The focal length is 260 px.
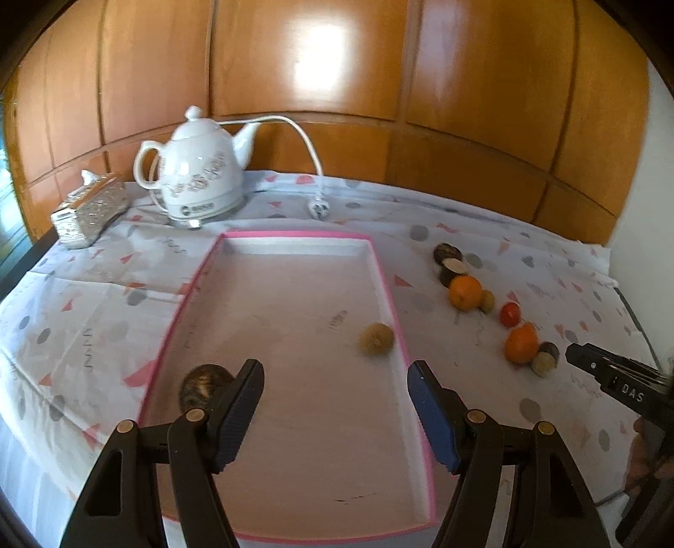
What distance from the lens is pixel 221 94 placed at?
0.369m

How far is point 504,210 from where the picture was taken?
489 millimetres

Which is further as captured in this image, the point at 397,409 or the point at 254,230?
the point at 254,230

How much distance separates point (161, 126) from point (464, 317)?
0.702 meters

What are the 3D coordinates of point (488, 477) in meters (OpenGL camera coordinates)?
(0.041, -0.049, -0.047)

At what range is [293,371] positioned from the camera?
7.86 inches

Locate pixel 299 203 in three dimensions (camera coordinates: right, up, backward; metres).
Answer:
(-0.062, 0.159, -0.438)

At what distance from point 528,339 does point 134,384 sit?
0.383 meters

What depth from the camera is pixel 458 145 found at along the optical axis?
415 millimetres

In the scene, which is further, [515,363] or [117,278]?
[117,278]

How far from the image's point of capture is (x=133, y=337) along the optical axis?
205 mm

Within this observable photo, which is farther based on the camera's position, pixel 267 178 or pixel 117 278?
pixel 267 178

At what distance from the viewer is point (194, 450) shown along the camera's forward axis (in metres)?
0.053

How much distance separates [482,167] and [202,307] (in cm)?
56.6

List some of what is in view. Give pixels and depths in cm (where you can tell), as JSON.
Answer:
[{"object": "wooden panelled wall", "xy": [337, 63]}, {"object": "glittery silver box", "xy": [91, 209]}, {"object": "white ceramic electric kettle", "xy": [197, 168], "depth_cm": 31.5}, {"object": "dark brown ribbed fruit", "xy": [201, 382], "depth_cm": 15.3}, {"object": "fuzzy tan round fruit", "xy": [375, 338], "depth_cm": 20.4}, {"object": "patterned white tablecloth", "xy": [484, 219], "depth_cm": 48.4}]

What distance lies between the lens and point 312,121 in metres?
0.418

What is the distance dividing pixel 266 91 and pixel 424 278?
44.6 centimetres

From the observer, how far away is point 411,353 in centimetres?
22.6
